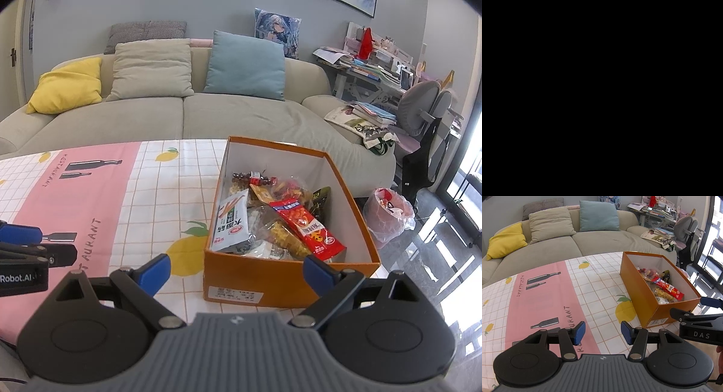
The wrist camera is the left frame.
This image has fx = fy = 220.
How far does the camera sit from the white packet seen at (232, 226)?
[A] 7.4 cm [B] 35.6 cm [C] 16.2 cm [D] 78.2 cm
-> [B] 35.6 cm
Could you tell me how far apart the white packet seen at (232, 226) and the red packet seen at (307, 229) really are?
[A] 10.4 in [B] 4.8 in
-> [B] 4.8 in
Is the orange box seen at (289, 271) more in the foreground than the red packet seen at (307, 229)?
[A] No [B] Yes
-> [B] Yes
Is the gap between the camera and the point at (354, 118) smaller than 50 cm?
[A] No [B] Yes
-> [A] No
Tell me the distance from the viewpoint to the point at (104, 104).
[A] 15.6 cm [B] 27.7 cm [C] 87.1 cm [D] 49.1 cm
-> [C] 87.1 cm
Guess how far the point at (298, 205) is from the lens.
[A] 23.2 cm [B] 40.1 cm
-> [B] 40.1 cm
